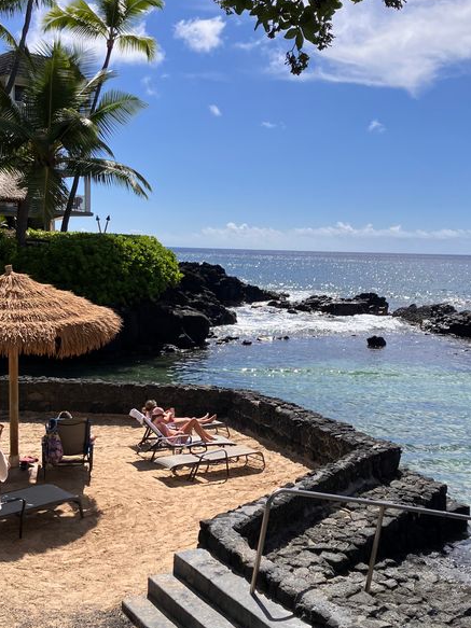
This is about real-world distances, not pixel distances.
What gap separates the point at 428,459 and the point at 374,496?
236 inches

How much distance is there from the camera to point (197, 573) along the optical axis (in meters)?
6.77

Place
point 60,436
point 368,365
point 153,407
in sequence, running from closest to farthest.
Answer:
1. point 60,436
2. point 153,407
3. point 368,365

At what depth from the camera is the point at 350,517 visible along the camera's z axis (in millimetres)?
9954

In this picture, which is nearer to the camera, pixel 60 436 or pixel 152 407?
pixel 60 436

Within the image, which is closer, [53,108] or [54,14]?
[53,108]

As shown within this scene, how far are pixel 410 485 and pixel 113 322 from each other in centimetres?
538

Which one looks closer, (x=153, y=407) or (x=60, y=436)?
(x=60, y=436)

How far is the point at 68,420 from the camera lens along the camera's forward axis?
412 inches

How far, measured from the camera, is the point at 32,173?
25.7m

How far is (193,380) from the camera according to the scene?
2648cm

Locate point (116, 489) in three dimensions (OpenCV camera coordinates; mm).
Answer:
(-1659, 2464, 10052)

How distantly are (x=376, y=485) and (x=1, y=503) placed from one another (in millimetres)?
5832

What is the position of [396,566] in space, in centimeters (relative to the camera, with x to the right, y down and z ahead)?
(217, 342, 957)

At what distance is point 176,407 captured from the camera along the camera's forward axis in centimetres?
1496

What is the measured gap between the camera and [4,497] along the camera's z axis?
28.0 feet

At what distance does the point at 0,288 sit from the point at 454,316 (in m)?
44.2

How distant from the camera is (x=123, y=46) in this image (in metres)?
34.9

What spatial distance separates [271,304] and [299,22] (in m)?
55.4

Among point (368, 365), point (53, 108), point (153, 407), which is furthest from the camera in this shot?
point (368, 365)

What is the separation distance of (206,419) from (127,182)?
1613cm

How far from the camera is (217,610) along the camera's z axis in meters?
6.41

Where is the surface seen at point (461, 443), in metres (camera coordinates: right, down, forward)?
(5.73, 3.28, 17.93)
